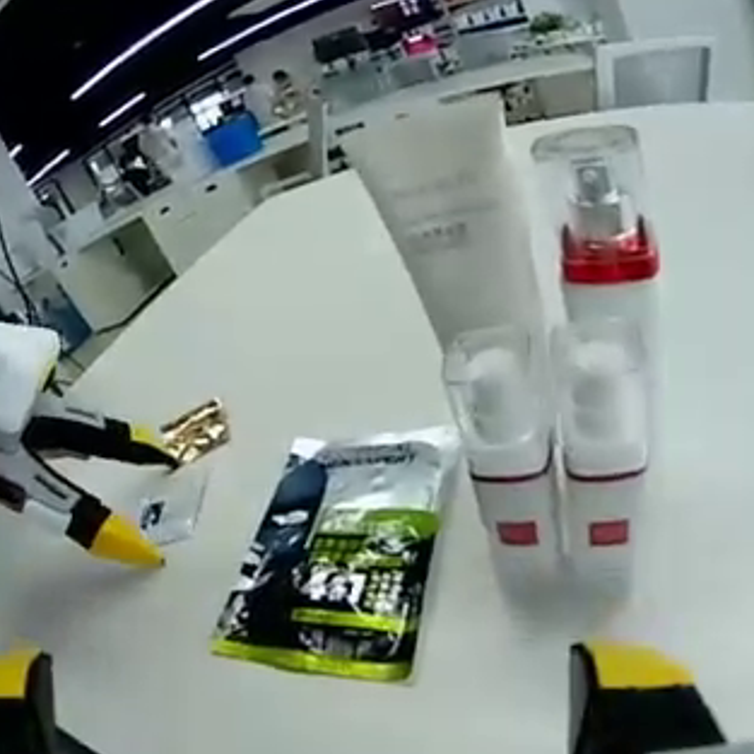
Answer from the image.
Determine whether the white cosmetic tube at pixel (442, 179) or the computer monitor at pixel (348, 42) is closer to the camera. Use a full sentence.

Of the white cosmetic tube at pixel (442, 179) and the computer monitor at pixel (348, 42), the camera is closer to the white cosmetic tube.

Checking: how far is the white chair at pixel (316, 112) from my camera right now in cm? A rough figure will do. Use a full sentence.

The distance from the camera to the white chair at pixel (316, 112) comes out to 196 centimetres.

